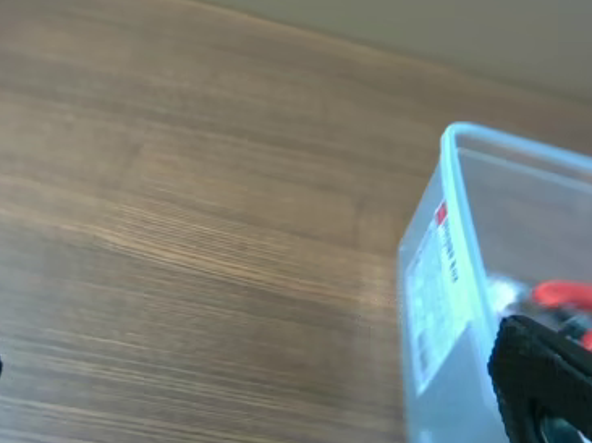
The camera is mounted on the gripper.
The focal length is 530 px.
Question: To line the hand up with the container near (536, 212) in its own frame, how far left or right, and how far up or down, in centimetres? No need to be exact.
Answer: right by 18; down by 10

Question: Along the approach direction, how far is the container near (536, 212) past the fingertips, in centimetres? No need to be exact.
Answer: 20

